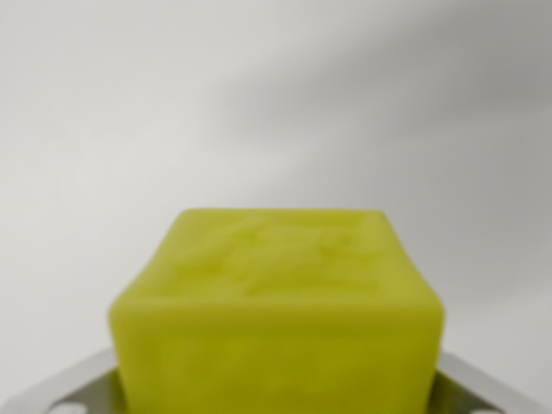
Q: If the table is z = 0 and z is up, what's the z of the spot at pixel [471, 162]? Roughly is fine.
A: 0 in.
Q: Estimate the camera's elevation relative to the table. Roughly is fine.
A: 12 in.
